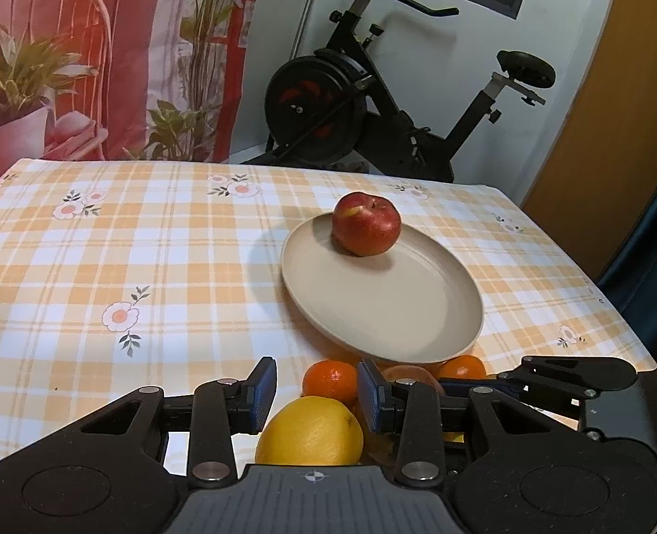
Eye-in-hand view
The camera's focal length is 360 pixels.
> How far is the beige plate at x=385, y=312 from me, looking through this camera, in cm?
It's roughly 31.6 cm from the lens.
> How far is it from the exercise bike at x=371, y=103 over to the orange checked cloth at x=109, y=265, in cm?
I get 127.4 cm.
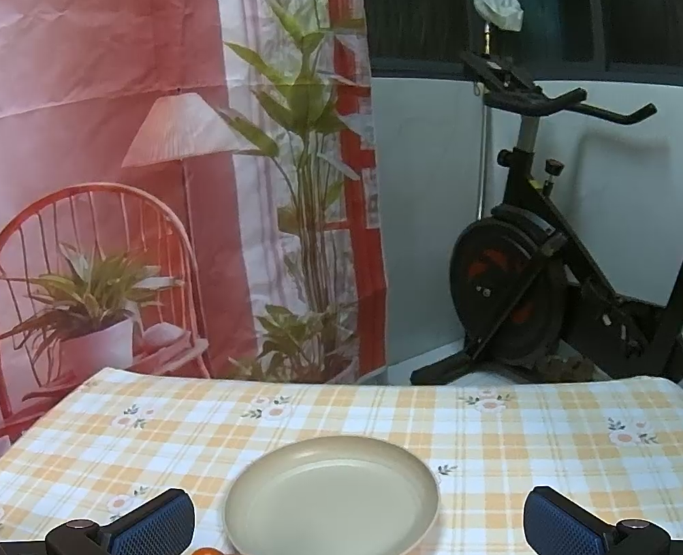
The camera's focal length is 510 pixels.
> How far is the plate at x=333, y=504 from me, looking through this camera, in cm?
It's roughly 44.2 cm from the lens.
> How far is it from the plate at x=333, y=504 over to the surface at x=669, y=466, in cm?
I get 36.0 cm.
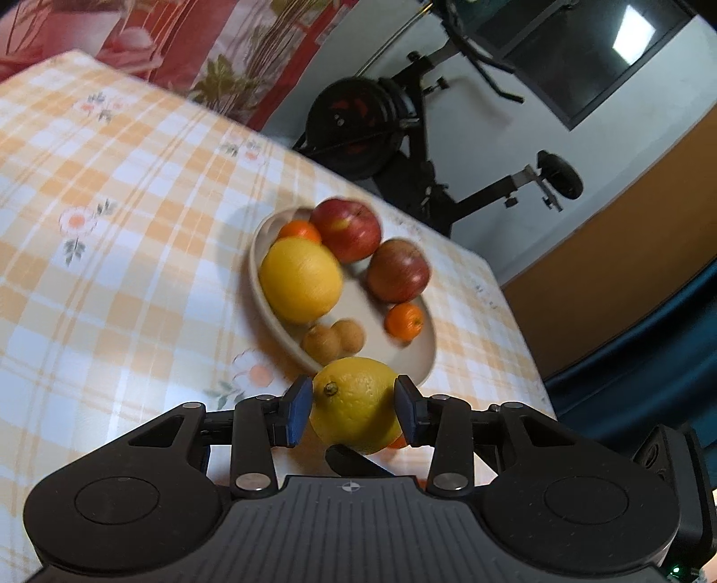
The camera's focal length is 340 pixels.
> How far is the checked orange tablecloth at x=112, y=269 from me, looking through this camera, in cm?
It's roughly 18.1 cm from the lens.
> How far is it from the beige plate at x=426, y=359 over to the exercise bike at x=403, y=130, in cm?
I get 114.5 cm.
